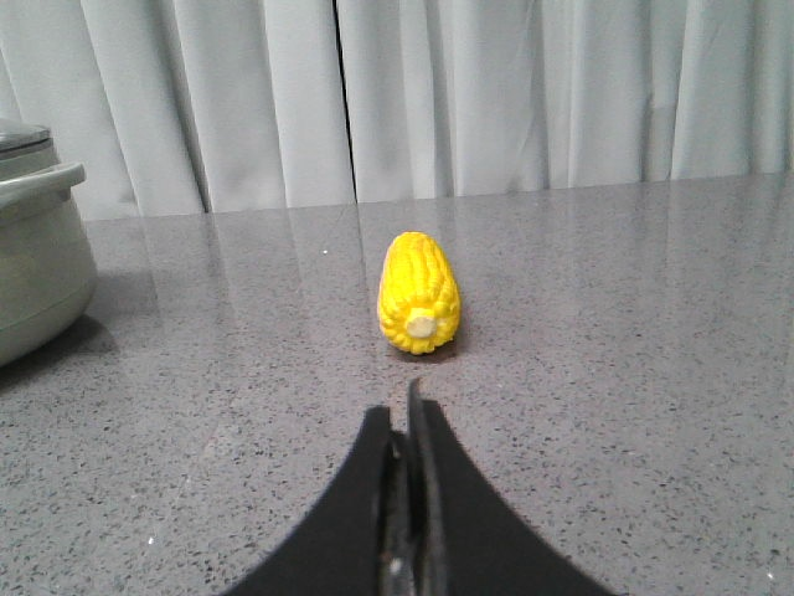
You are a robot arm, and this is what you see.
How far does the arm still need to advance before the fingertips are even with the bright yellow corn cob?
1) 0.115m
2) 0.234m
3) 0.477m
2) 0.234m
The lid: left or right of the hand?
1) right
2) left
2) left
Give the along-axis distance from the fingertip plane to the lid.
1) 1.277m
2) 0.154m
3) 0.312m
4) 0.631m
3) 0.312m
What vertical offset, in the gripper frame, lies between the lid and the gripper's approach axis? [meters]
Up: 0.020m.
